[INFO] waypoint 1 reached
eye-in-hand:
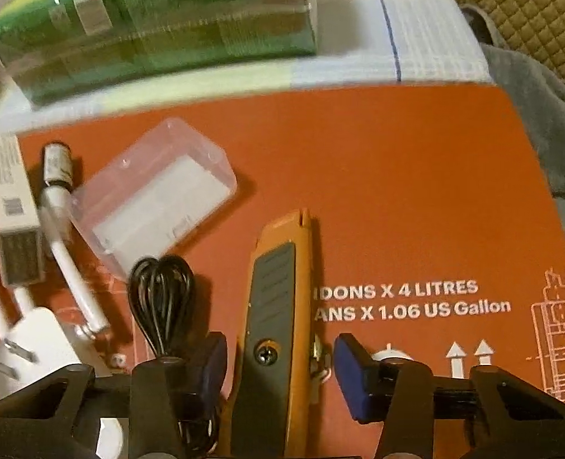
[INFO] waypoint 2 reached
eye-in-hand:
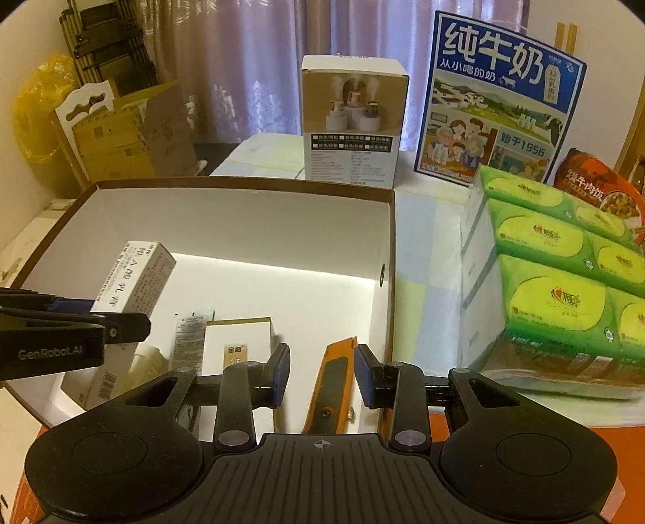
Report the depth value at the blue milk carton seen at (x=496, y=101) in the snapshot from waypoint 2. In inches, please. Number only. 12.8
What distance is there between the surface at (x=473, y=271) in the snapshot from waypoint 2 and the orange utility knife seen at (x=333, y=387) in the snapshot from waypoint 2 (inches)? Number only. 7.3
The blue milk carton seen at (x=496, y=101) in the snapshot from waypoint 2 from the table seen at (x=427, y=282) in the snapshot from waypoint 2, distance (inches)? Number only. 11.4
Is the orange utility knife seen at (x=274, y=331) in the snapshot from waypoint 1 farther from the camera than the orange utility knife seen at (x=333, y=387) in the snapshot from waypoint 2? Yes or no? no
